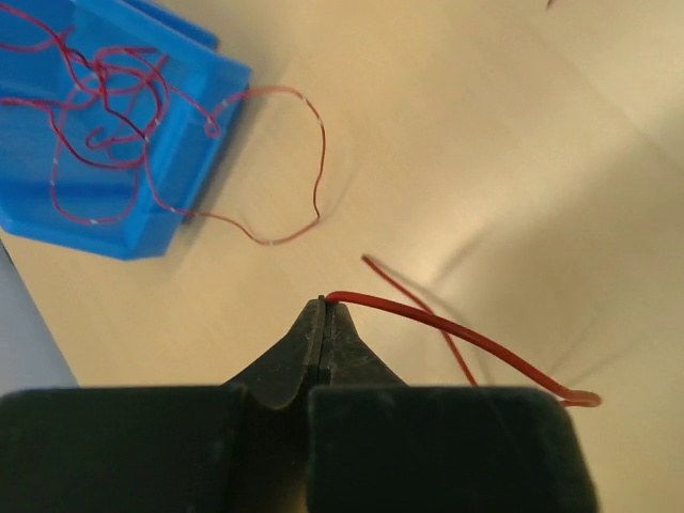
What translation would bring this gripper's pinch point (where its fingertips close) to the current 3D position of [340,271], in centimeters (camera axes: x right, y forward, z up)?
(0.3, 12.1, 1.0)

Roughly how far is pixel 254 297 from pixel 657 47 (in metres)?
0.27

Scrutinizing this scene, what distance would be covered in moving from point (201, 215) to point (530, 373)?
9.92 inches

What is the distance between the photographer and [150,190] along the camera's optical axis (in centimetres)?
26.6

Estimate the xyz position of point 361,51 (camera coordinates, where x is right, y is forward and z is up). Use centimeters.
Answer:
(1.0, 24.5, 12.4)

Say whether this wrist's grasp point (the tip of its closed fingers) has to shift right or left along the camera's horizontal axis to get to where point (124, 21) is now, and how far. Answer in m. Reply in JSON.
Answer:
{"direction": "left", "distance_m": 0.104}

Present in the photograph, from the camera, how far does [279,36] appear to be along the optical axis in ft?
0.89

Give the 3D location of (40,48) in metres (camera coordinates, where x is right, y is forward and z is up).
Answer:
(-0.264, 0.358, 0.185)

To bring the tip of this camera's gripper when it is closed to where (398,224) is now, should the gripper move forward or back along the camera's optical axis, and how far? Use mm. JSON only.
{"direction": "forward", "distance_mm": 98}

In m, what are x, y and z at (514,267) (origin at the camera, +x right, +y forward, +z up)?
(0.089, 0.220, -0.003)

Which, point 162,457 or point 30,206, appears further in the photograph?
point 30,206

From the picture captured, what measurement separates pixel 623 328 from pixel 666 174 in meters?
0.07

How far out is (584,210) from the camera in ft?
0.66

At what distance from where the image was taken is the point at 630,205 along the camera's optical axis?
0.630 ft

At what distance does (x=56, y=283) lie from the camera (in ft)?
1.44

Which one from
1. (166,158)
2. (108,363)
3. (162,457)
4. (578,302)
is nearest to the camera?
(162,457)

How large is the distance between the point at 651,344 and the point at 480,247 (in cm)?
9.1

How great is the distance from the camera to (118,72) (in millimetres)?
344

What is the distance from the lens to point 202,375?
346mm

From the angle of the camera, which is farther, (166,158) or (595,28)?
(166,158)

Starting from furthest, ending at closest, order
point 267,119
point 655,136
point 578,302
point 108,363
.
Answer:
1. point 108,363
2. point 267,119
3. point 578,302
4. point 655,136

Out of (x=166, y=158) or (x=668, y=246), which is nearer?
(x=668, y=246)

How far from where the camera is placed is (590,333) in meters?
0.21

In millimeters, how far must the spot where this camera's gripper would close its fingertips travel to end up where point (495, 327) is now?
119

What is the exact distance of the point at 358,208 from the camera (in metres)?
0.26

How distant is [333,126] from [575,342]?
0.599 ft

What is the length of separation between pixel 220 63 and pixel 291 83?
0.05 m
